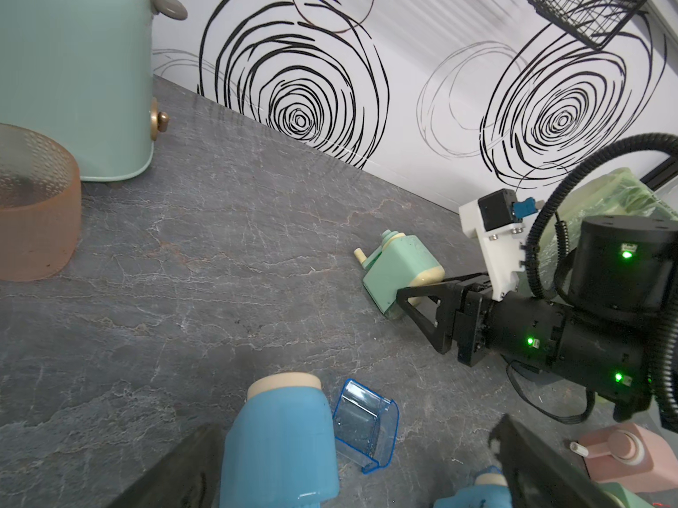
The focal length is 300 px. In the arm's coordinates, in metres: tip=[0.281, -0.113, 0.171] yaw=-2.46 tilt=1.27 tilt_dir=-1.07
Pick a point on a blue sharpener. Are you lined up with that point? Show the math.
Blue sharpener: at (278, 439)
Spot straight below the gripper: (272, 482)
Gap right in the picture ≈ 0.000 m
Gap up in the picture ≈ 0.018 m
Picture right, in the arm's axes = (cos(yaw), sin(yaw)) = (cos(-2.46), sin(-2.46)) = (-0.777, -0.630)
Picture up, in the arm's axes = (-sin(yaw), cos(yaw)) = (0.630, -0.777)
Move = gap right * picture right + gap up * picture up = 0.000 * (-0.777, -0.630) + 0.018 * (0.630, -0.777) = (0.011, -0.014) m
New position = tip + move = (0.281, -0.113) + (0.011, -0.014) = (0.292, -0.127) m
Distance to move = sqrt(0.011^2 + (-0.014)^2) = 0.018 m
Lined up (within 0.02 m)? 0.018 < 0.02, so yes
